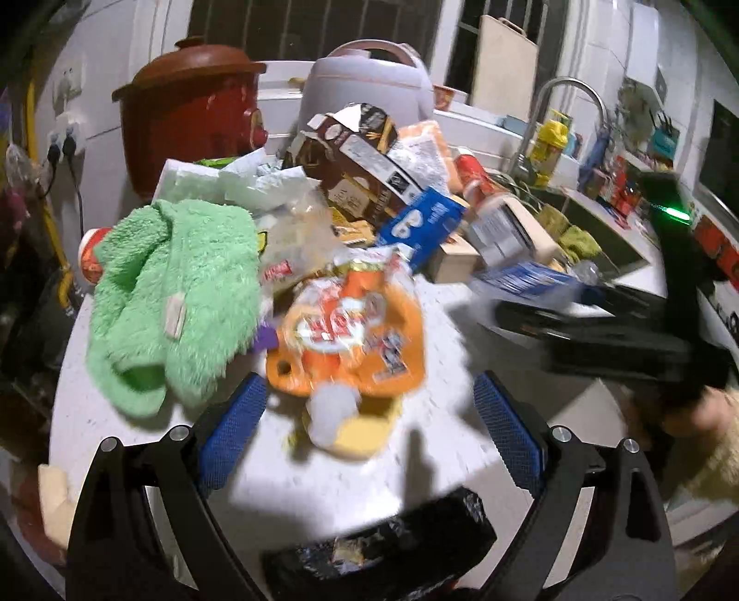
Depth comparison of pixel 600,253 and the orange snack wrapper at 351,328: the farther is pixel 600,253.
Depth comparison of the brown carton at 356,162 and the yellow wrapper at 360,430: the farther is the brown carton.
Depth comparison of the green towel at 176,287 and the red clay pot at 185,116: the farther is the red clay pot.
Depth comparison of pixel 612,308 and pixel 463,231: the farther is pixel 463,231.
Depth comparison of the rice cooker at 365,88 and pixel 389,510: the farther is the rice cooker at 365,88.
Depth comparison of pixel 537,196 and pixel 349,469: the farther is pixel 537,196.
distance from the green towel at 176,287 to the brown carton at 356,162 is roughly 189 mm
